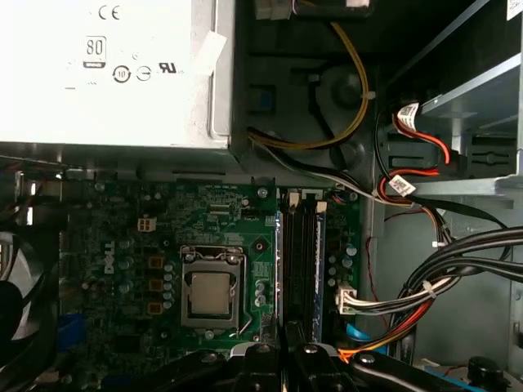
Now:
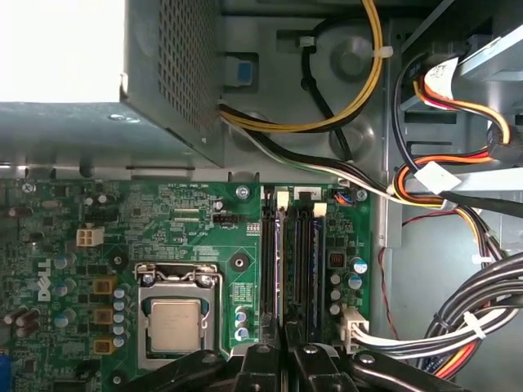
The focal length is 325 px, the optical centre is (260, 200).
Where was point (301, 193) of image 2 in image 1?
[307, 194]
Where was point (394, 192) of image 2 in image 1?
[377, 194]
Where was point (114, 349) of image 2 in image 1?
[164, 310]
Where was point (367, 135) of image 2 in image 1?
[359, 150]
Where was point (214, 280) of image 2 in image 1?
[240, 259]
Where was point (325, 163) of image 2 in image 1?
[326, 172]
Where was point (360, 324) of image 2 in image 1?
[350, 292]
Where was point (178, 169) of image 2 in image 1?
[212, 174]
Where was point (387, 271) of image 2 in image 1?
[372, 254]
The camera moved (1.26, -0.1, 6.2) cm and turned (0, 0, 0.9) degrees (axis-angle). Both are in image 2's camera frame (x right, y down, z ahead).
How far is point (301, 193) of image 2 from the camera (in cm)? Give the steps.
Same point in image 1: (307, 194)
Lens distortion: small
Corrected for the turn = (307, 194) rotated by (0, 0, -0.9) degrees = (307, 193)
Disparity in x = 307 − 301 = 6 px, too small to triangulate
Estimated depth ≈ 18.6 cm
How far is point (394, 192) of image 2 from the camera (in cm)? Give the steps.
Same point in image 1: (377, 194)
Lens distortion: small
Corrected for the turn = (377, 194) rotated by (0, 0, -0.9) degrees = (377, 192)
Disparity in x = 377 − 394 = -17 px
Pixels from centre = 377 − 260 = 117 px
Depth = (focal length × move right − pixels from centre × move ahead) ÷ disparity = (325 × 1.26 − 117 × 6.2) ÷ (-17) = (409.5 − 725.4) ÷ (-17) = -315.9 ÷ (-17) = 18.6 cm
